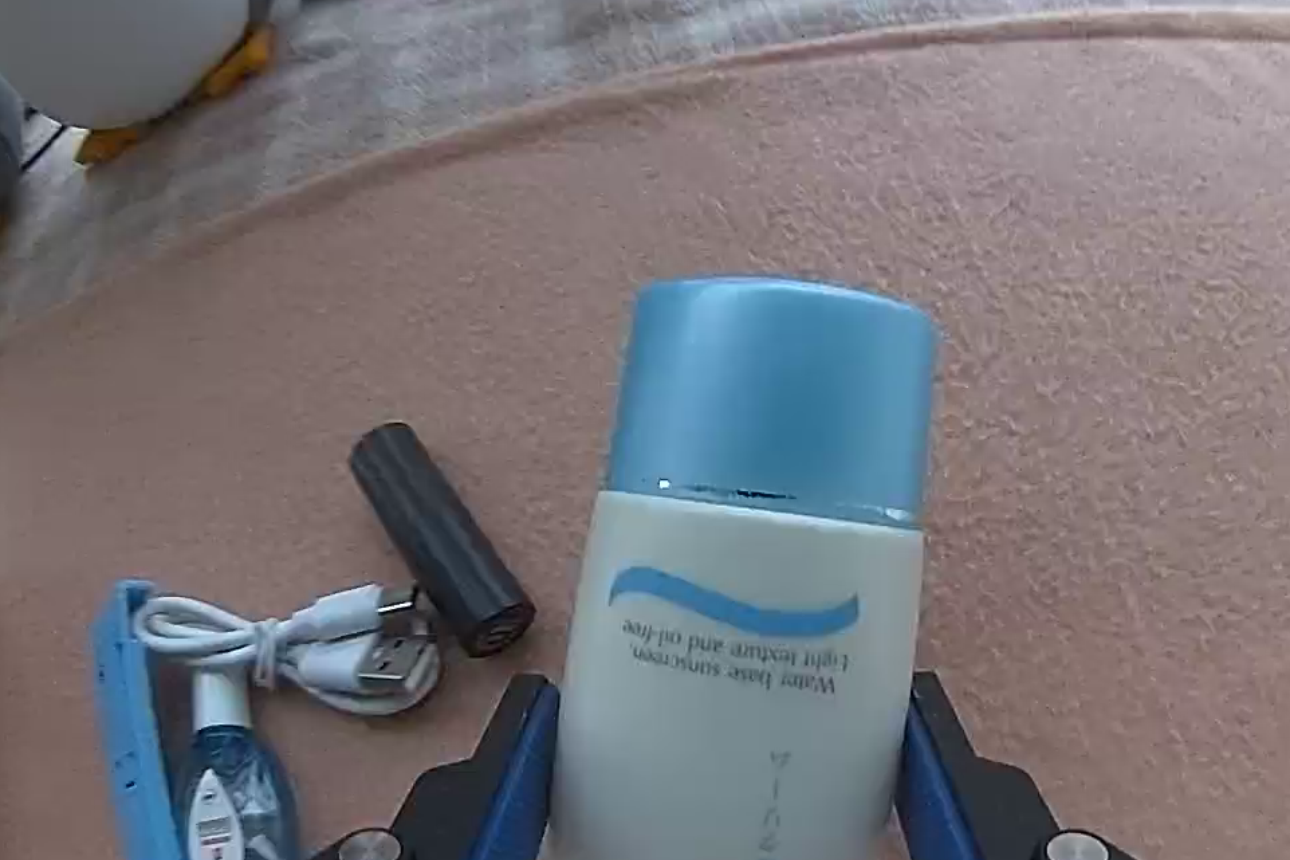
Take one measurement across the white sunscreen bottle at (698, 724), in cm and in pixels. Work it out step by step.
Real size ≈ 4.4 cm
Endpoints: (562, 703), (898, 756)
Size in the image = √((898 - 562)² + (756 - 703)²) = 340 px
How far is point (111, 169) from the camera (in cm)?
25.5
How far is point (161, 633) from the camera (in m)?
0.150
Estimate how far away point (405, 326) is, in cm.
19.1
